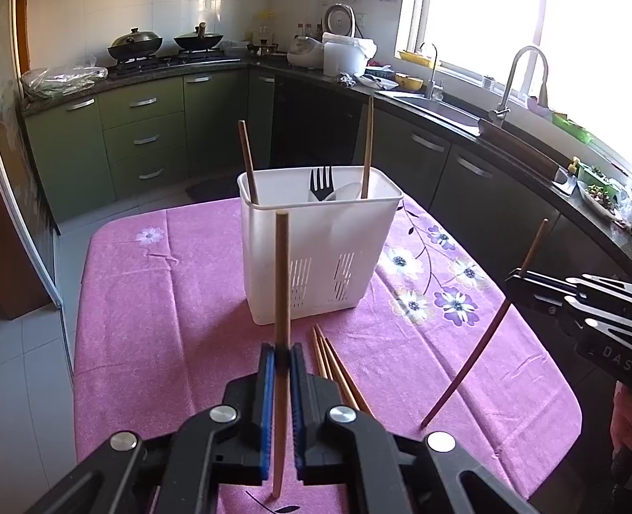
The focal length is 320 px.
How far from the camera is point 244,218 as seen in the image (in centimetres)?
26.9

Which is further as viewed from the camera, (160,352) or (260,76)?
(260,76)

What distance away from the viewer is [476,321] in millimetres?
392

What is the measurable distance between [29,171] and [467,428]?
6.002ft

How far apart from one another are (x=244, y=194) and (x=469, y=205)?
2.872ft

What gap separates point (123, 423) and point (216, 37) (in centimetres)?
198.5

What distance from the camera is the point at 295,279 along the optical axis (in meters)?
0.303

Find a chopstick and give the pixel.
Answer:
(281, 298)

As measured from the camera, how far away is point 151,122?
4.677 feet

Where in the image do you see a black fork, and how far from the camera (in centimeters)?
[321, 182], 30.8 centimeters

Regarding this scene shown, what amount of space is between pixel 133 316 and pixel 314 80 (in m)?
1.275

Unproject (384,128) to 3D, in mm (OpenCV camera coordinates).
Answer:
(259, -472, 1081)

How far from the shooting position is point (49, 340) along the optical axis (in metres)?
0.922

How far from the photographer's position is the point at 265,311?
0.324 m

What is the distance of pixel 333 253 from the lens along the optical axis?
29.7cm

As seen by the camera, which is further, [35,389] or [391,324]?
[35,389]

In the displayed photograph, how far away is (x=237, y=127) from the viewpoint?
179.5 centimetres

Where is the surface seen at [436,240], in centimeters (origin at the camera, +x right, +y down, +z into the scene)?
(21.0, -3.0, 52.1)

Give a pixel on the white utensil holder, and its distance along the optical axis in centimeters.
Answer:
[314, 267], 30.3 centimeters

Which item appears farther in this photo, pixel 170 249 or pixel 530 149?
pixel 530 149

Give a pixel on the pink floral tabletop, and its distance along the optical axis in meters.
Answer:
(160,308), 0.334 meters
